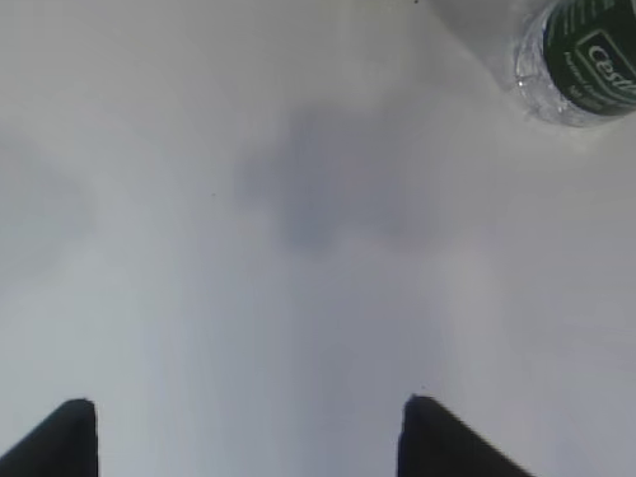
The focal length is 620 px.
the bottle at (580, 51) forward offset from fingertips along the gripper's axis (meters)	0.161
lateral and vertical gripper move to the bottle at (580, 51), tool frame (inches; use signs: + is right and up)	[5.1, 2.6]
